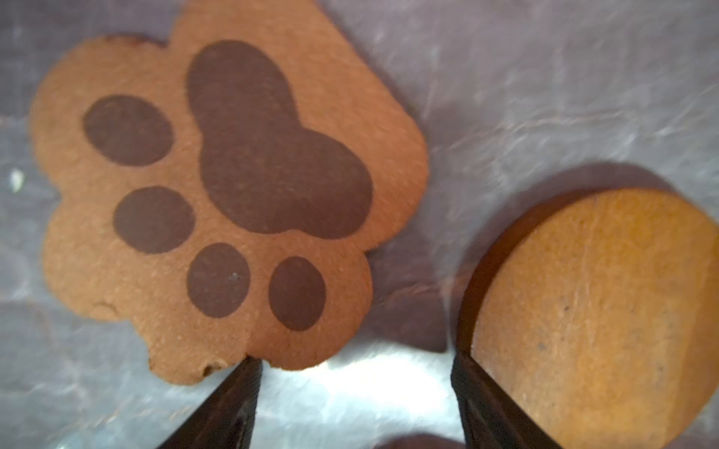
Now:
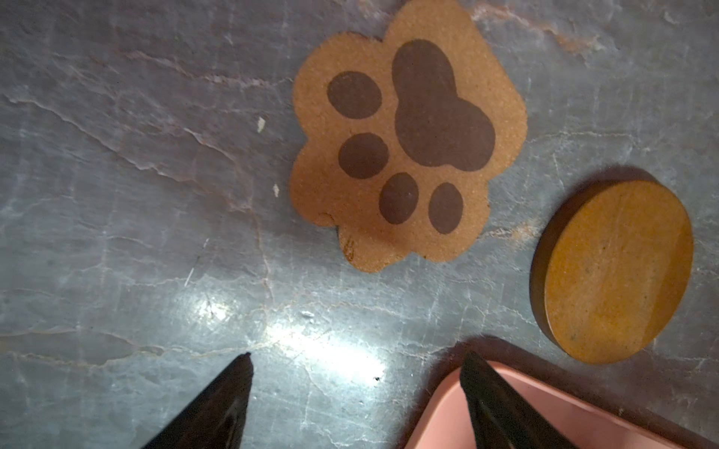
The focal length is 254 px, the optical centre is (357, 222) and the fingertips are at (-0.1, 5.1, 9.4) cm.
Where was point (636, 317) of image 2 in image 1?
[649, 400]
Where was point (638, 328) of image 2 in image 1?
[656, 416]
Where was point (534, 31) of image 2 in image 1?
out of view
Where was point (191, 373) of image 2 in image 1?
out of view
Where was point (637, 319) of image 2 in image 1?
[650, 403]
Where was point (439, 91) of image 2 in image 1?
[270, 119]
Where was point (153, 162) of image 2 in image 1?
out of view
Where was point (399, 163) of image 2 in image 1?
[213, 229]
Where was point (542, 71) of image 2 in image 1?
[456, 32]
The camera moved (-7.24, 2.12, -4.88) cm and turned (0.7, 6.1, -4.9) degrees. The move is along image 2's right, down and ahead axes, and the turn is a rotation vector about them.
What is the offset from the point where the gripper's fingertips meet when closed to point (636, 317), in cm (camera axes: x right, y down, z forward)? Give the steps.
In image 1: (649, 400)
Lens distortion: small
With the camera's turn undone = (649, 400) rotated by (-0.7, -6.1, 4.9) degrees = (581, 407)
Disparity in y = 407 - 317 = 90 px
Pixels from centre = 407 - 222 = 185 px
Depth = (focal length · move down - pixels from centre · move ahead) / disparity = (254 · 2.12 - 185 · (-4.88)) / 90 = (538.48 - (-902.8)) / 90 = 1441.28 / 90 = 16.0 cm
Right of the camera ≈ 17.7 cm
Down from the camera ≈ 5.6 cm
From the fingertips = (right, down, depth) - fingertips = (17.7, 5.6, 16.0) - (-0.1, 5.1, 9.4) = (17.8, 0.5, 6.6) cm
If I closed now, would that point be between the fingertips? no
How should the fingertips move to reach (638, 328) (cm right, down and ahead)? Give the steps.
In image 1: (656, 416)
Lens distortion: small
With the camera's turn undone = (656, 416) rotated by (-0.7, -6.1, 4.9) degrees = (586, 422)
Disparity in y = 422 - 328 = 94 px
Pixels from centre = 422 - 222 = 200 px
Depth = (focal length · move down - pixels from centre · move ahead) / disparity = (254 · 2.12 - 200 · (-4.88)) / 94 = (538.48 - (-976)) / 94 = 1514.48 / 94 = 16.1 cm
Right of the camera ≈ 17.9 cm
Down from the camera ≈ 6.3 cm
From the fingertips = (right, down, depth) - fingertips = (17.9, 6.3, 16.1) - (-0.1, 5.1, 9.4) = (18.0, 1.2, 6.7) cm
If I closed now, would that point be between the fingertips? no
